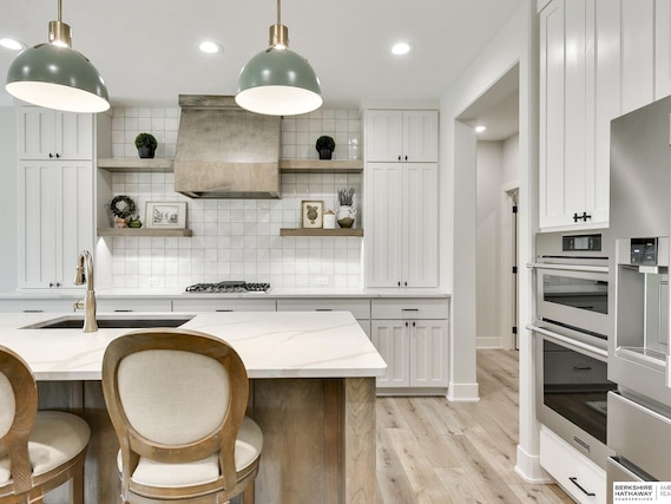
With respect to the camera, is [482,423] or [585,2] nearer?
[585,2]

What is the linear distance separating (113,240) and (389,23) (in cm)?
322

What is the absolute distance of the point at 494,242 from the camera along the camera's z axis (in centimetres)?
508

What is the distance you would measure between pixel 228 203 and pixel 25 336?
2.42 meters

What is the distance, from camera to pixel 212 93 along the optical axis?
3.48m

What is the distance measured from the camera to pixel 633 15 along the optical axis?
1.52m

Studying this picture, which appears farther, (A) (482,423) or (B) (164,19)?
(A) (482,423)

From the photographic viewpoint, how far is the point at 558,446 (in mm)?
2007

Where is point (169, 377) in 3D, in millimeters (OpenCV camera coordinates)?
(-477, 358, 1085)

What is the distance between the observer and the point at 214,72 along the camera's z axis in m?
3.08

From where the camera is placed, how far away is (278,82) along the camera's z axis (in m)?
1.54

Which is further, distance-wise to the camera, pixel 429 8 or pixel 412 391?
pixel 412 391

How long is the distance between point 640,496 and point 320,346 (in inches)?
44.0

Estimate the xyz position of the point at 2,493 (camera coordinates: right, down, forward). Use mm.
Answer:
(-991, 720, 1109)

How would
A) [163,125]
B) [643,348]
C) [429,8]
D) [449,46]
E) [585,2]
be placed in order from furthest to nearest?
[163,125] → [449,46] → [429,8] → [585,2] → [643,348]

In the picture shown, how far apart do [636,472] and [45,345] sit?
7.11 ft

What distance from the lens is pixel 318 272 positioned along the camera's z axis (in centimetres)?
398

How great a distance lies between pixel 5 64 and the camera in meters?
2.86

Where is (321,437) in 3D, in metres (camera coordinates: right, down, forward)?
(-0.06, 0.77, 1.59)

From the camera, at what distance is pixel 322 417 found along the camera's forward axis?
1588mm

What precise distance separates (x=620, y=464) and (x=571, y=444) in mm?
596

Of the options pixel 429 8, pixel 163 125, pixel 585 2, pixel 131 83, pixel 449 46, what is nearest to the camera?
pixel 585 2

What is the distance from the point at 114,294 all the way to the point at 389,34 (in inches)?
116
